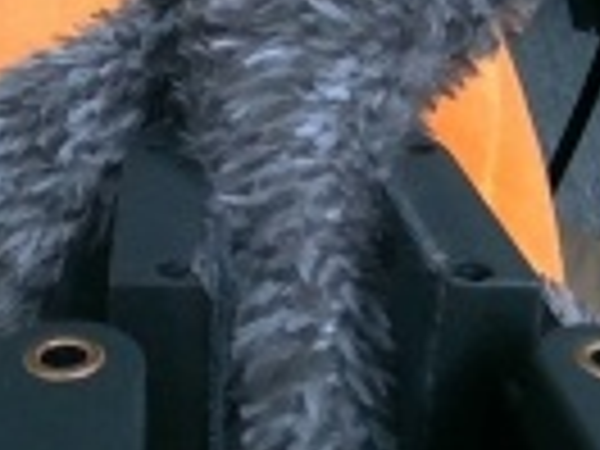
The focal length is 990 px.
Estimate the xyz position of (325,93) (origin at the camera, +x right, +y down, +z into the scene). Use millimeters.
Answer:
(2, -12, 91)

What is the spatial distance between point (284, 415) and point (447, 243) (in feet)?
0.06

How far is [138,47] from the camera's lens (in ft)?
0.31

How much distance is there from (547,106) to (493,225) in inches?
51.05

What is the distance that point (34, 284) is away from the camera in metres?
0.09

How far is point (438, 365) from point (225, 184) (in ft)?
0.08

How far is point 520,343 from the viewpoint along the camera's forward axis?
80 mm

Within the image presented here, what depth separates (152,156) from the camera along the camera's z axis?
0.304ft

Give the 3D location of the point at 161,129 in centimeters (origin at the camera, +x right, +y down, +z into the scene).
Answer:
(-1.4, -0.9, 9.6)

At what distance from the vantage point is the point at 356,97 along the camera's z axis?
0.301ft

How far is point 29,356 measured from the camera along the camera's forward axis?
0.07m

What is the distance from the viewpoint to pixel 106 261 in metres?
0.09

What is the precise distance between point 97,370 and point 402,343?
1.07 inches

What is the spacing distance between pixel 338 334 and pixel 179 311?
0.57 inches

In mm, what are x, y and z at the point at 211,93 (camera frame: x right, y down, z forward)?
(-8, -12, 92)

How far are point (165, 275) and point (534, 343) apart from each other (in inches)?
1.13

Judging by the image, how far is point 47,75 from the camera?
0.304 feet

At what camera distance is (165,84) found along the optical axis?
97 millimetres
